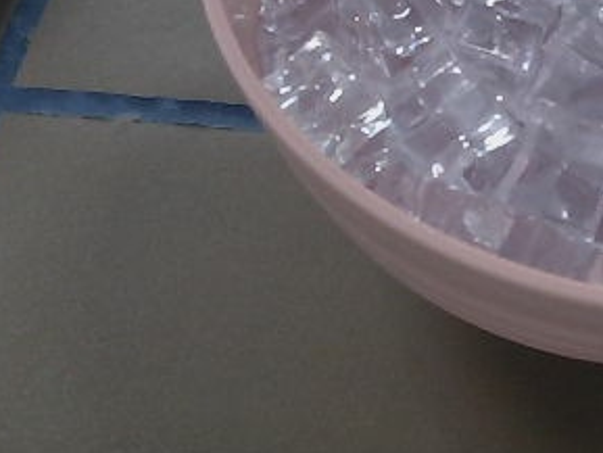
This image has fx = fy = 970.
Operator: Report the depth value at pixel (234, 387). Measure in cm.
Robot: 25.8
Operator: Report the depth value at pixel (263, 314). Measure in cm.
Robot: 26.7
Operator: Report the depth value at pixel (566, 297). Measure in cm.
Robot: 15.9
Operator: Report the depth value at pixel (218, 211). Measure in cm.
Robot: 28.5
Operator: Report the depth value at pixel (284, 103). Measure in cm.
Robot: 20.5
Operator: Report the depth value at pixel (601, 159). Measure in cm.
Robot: 20.9
